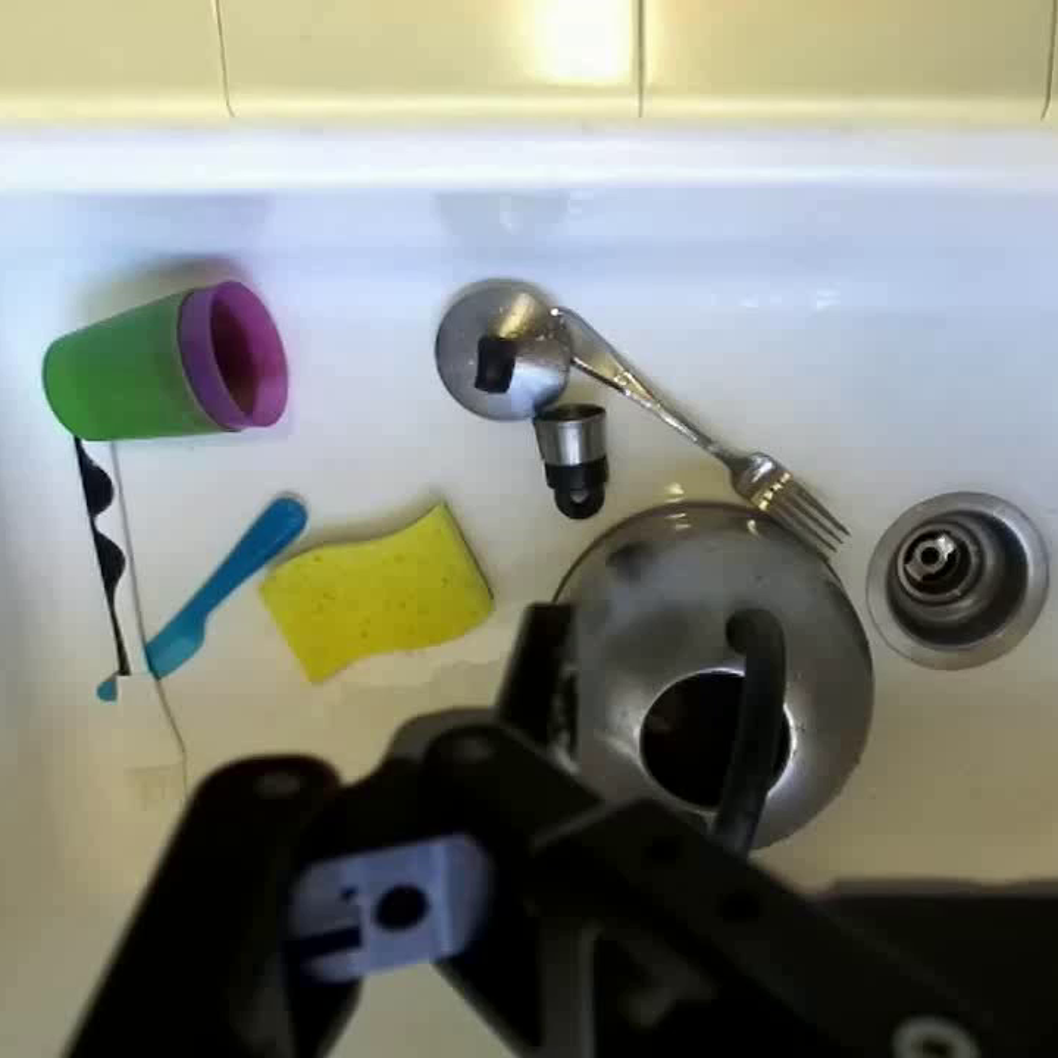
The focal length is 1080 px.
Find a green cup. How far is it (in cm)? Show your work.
Location: (125, 375)
Edge pixels: (154, 299), (174, 436)
Span in the image = √((174 − 154)² + (436 − 299)²) = 138 px
Actual span ≈ 6.7 cm
Distance from the camera = focal length × actual span / span in the image = 1080 × 6.7 / 138 = 52.4 cm
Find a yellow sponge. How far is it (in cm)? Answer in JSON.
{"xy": [381, 591], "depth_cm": 61.1}
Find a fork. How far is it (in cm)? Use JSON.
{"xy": [676, 418], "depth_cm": 60.7}
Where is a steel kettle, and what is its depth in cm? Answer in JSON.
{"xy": [654, 587], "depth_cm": 56.2}
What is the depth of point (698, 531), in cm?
58.6
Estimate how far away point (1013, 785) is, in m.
0.689
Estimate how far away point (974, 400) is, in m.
0.619
